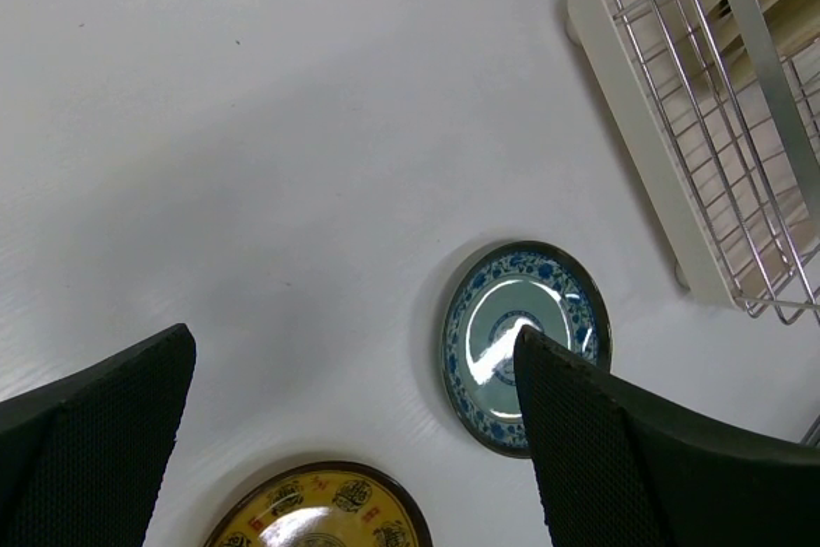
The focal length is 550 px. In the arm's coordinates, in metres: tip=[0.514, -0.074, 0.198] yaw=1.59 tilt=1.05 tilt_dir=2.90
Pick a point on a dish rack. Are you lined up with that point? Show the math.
Dish rack: at (712, 175)
Going straight down, the gripper lands at: (234, 332)
Offset right in the picture ≈ 0.390 m
Offset up in the picture ≈ 0.133 m
Picture right, in the arm's axes = (cos(yaw), sin(yaw)) = (cos(1.59), sin(1.59)) = (-0.019, 1.000)
Picture up, in the arm's axes = (-sin(yaw), cos(yaw)) = (-1.000, -0.019)
Move = offset right · picture right + offset up · picture up = 0.390 · (-0.019, 1.000) + 0.133 · (-1.000, -0.019) = (-0.140, 0.387) m
New position = tip + move = (0.514, -0.074) + (-0.140, 0.387) = (0.374, 0.313) m
Length of the move = √((-0.140)² + 0.387²) = 0.412 m
Lined up (within 0.02 m)? 0.412 ≥ 0.02, so no
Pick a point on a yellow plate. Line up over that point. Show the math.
Yellow plate: at (330, 532)
Going straight down, the gripper lands at: (234, 332)
Offset right in the picture ≈ 0.061 m
Offset up in the picture ≈ -0.119 m
Picture right, in the arm's axes = (cos(yaw), sin(yaw)) = (cos(1.59), sin(1.59)) = (-0.019, 1.000)
Picture up, in the arm's axes = (-sin(yaw), cos(yaw)) = (-1.000, -0.019)
Move = offset right · picture right + offset up · picture up = 0.061 · (-0.019, 1.000) + (-0.119) · (-1.000, -0.019) = (0.118, 0.063) m
New position = tip + move = (0.514, -0.074) + (0.118, 0.063) = (0.632, -0.011) m
Length of the move = √(0.118² + 0.063²) = 0.134 m
Lined up already (within 0.02 m)? 0.134 ≥ 0.02, so no
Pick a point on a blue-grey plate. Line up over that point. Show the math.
Blue-grey plate: at (526, 281)
Going straight down, the gripper lands at: (234, 332)
Offset right in the picture ≈ 0.207 m
Offset up in the picture ≈ 0.037 m
Picture right, in the arm's axes = (cos(yaw), sin(yaw)) = (cos(1.59), sin(1.59)) = (-0.019, 1.000)
Picture up, in the arm's axes = (-sin(yaw), cos(yaw)) = (-1.000, -0.019)
Move = offset right · picture right + offset up · picture up = 0.207 · (-0.019, 1.000) + 0.037 · (-1.000, -0.019) = (-0.041, 0.206) m
New position = tip + move = (0.514, -0.074) + (-0.041, 0.206) = (0.473, 0.132) m
Length of the move = √((-0.041)² + 0.206²) = 0.210 m
Lined up already (within 0.02 m)? 0.210 ≥ 0.02, so no
